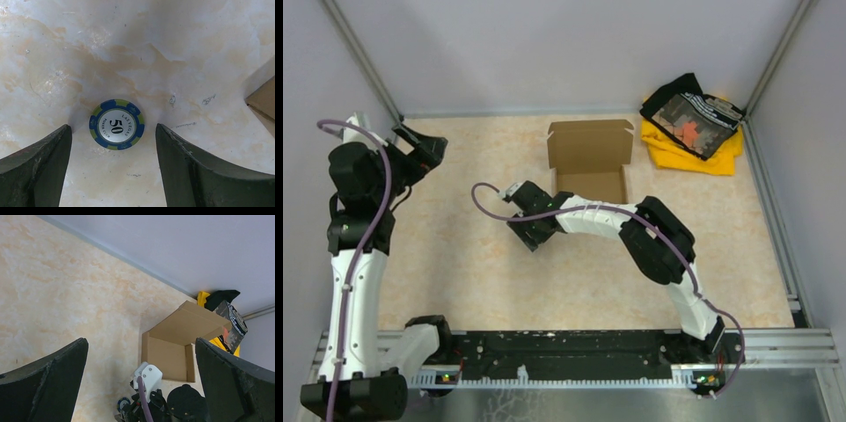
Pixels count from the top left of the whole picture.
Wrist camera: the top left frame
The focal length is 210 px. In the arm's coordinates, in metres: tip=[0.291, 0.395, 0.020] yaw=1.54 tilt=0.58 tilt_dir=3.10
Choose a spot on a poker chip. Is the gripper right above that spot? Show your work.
Poker chip: pixel (117, 124)
Going straight down, the gripper lands at: (113, 127)
Error right in the picture ≈ 0.003 m
Error up in the picture ≈ 0.003 m
Picture right, in the arm's axes = (cos(yaw), sin(yaw)) = (cos(1.54), sin(1.54)) = (0.031, 1.000)
Picture up, in the arm's axes = (-sin(yaw), cos(yaw)) = (-1.000, 0.031)
Move = error right * picture right + error up * picture up = 0.003 * (0.031, 1.000) + 0.003 * (-1.000, 0.031) = (-0.003, 0.003) m
Goal = tip + move = (0.291, 0.395) + (-0.003, 0.003) = (0.288, 0.398) m
Distance to move = sqrt((-0.003)^2 + 0.003^2) = 0.004 m
Lined up (within 0.02 m)? 0.004 < 0.02, so yes
